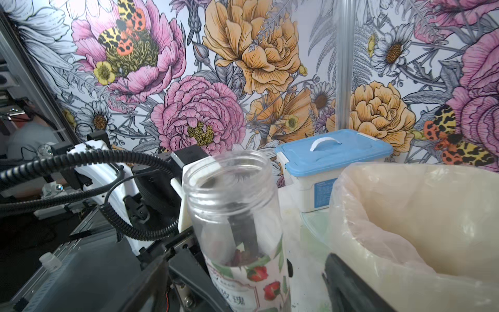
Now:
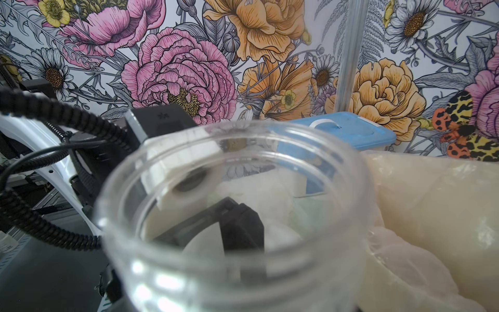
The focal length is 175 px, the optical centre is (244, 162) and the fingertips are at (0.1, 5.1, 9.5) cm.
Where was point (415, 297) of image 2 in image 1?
[382, 264]
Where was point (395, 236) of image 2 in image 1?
[374, 226]
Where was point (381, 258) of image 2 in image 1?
[360, 240]
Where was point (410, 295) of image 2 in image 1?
[379, 263]
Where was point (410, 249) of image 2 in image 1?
[384, 234]
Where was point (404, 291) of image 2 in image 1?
[375, 261]
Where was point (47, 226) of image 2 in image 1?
[126, 225]
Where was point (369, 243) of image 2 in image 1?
[352, 231]
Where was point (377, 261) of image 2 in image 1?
[357, 243]
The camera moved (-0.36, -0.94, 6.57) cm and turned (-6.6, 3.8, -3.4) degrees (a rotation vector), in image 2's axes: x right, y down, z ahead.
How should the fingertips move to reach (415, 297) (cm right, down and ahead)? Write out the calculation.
Same point in image 1: (382, 264)
Lens distortion: small
Without the rotation = (382, 264) rotated by (6.6, -3.8, 3.4) degrees = (352, 241)
Parallax in x = 352 - 415 = -63 px
Pixels from centre = 352 - 244 = 108 px
Depth = (focal length × move right - pixels from centre × move ahead) / parallax = (175 × (-0.36) - 108 × 6.57) / (-63) = (-63 - 709.56) / (-63) = -772.56 / (-63) = 12.3 cm
Right of the camera ≈ 12.1 cm
Down from the camera ≈ 8.8 cm
Offset = (right, down, depth) - fingertips = (12.1, 8.8, 12.3) - (0.1, 5.1, 9.5) = (12.0, 3.7, 2.8) cm
Between the fingers? no
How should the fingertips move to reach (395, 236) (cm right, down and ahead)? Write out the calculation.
Same point in image 1: (374, 226)
Lens distortion: small
Without the rotation = (374, 226) rotated by (6.6, -3.8, 3.4) degrees = (350, 208)
Parallax in x = 350 - 395 = -45 px
Pixels from centre = 350 - 244 = 106 px
Depth = (focal length × move right - pixels from centre × move ahead) / parallax = (175 × (-0.36) - 106 × 6.57) / (-45) = (-63 - 696.42) / (-45) = -759.42 / (-45) = 16.9 cm
Right of the camera ≈ 14.6 cm
Down from the camera ≈ 6.7 cm
Offset = (right, down, depth) - fingertips = (14.6, 6.7, 16.9) - (0.1, 5.1, 9.5) = (14.5, 1.6, 7.4) cm
Between the fingers? no
